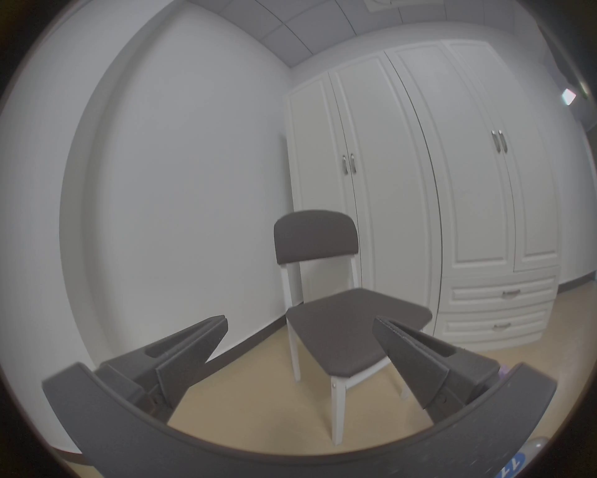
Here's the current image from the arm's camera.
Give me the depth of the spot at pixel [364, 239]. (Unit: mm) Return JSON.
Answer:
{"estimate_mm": 791}
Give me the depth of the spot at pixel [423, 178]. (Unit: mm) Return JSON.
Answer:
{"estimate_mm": 592}
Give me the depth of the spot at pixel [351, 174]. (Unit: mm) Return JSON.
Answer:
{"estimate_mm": 790}
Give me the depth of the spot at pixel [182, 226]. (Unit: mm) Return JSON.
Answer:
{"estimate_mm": 650}
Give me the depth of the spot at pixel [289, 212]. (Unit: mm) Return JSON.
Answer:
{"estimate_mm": 1283}
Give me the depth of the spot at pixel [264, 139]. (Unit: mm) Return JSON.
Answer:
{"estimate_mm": 1097}
